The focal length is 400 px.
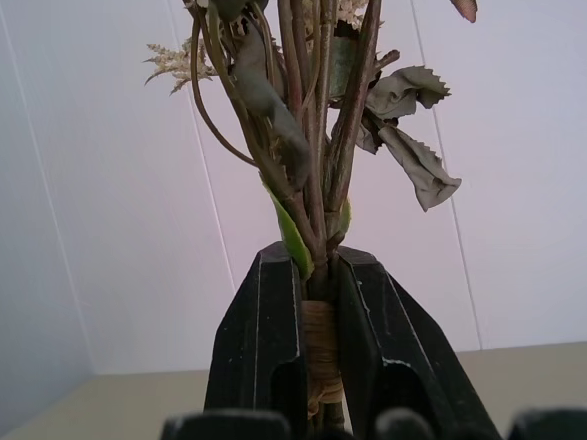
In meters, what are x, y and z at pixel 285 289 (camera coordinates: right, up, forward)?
(-0.002, -0.013, 0.073)

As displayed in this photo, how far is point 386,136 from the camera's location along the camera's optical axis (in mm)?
113

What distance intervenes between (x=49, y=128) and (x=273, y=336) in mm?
897

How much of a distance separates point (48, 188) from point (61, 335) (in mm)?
328

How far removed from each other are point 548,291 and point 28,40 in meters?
1.033

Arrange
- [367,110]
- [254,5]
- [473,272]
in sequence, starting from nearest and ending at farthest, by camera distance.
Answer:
[254,5] < [367,110] < [473,272]

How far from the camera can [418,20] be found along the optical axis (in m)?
0.590

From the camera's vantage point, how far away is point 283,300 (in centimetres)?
7.0

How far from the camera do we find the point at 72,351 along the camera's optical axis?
0.852 meters

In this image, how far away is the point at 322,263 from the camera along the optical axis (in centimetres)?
8.8

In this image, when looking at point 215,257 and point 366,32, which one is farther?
point 215,257

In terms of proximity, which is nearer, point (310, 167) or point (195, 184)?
point (310, 167)

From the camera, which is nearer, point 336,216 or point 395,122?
point 336,216

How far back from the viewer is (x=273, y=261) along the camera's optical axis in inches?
3.23

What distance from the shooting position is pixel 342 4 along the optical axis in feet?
0.313

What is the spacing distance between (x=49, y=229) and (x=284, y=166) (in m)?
0.899

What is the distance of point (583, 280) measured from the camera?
0.572 metres

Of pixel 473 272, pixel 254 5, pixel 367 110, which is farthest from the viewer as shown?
pixel 473 272

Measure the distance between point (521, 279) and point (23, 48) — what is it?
1.003 meters

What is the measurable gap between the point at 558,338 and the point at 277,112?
0.666 m

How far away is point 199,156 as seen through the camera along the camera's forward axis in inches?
27.74

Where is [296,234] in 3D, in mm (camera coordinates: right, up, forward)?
(1, -3, 84)

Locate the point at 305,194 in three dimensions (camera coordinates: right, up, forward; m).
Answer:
(0.003, 0.006, 0.085)
